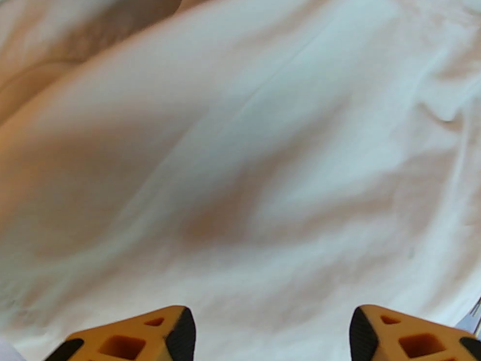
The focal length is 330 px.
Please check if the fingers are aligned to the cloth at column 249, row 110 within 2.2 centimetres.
No

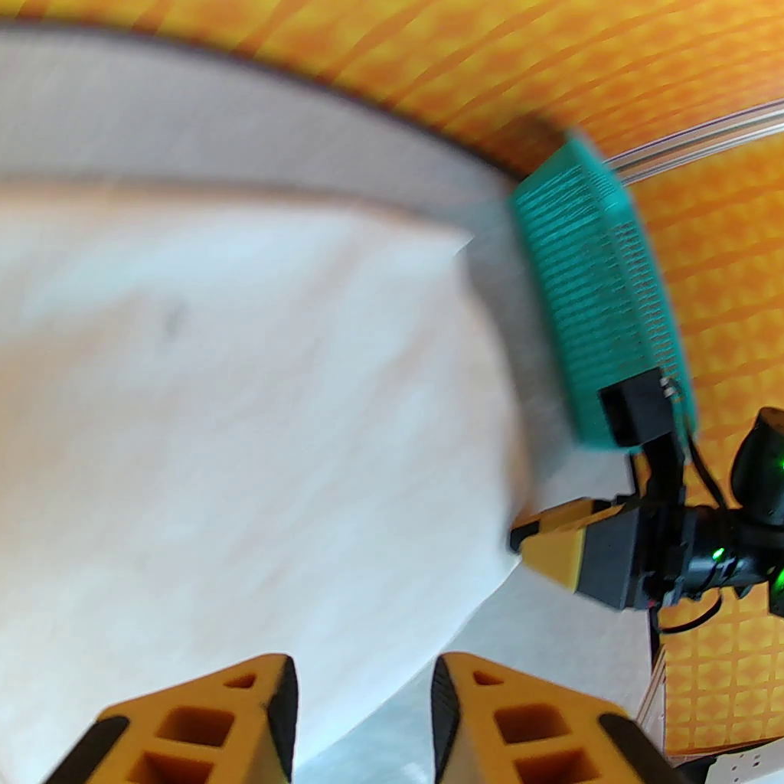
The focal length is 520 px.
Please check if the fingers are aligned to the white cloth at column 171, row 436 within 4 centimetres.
No

